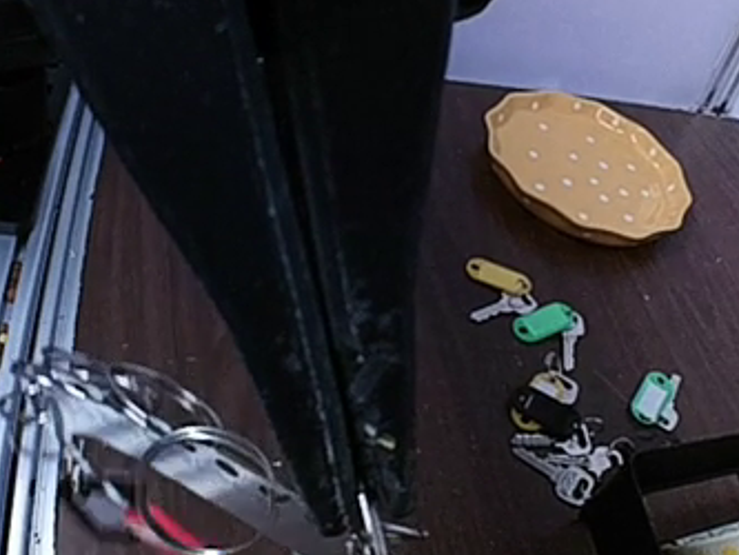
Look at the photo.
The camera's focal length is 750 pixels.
> So how far away from us is the spot at column 34, row 414 in this picture? Round it.
about 15 in
> Along the viewing direction, how far away is the spot at column 400, row 49? Round it.
about 3 in
> The spot at column 18, row 469 vs the spot at column 538, row 465, which is nearer the lens?
the spot at column 18, row 469
> Find the distance between the spot at column 238, row 134 and the camera. Round it.
about 3 in
> Camera-to-spot at column 722, row 376 range? Round it.
about 20 in
> Range to the spot at column 198, row 223? Round it.
about 3 in
